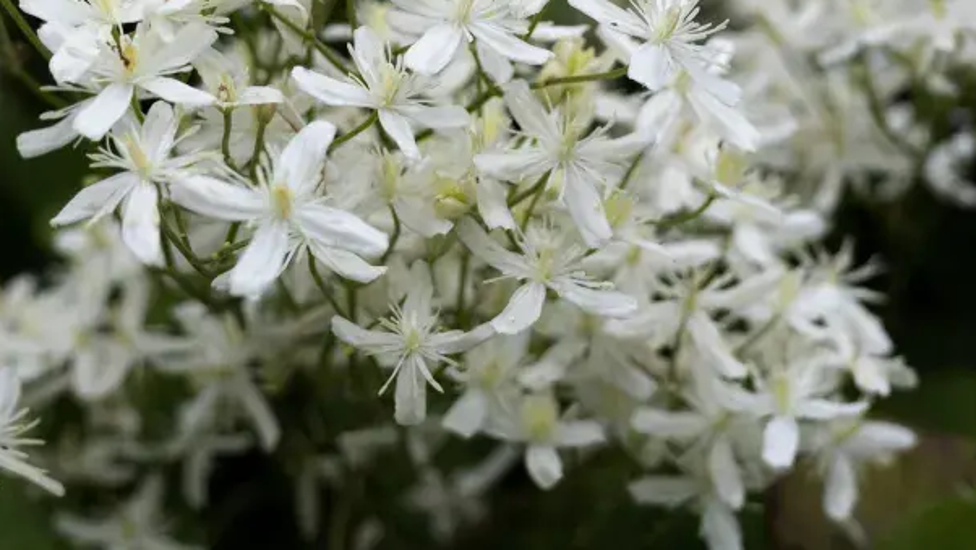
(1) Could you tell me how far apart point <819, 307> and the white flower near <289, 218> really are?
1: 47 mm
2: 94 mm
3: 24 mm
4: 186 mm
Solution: 2
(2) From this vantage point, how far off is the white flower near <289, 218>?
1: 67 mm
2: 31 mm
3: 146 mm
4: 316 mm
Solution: 4
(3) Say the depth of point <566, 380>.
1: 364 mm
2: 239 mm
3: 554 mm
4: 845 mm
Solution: 1
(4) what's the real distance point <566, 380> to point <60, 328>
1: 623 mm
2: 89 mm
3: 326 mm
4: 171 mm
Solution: 2
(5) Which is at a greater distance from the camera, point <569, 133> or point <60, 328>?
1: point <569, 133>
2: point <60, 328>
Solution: 2
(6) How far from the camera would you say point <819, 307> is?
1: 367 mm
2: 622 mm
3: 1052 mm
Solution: 1
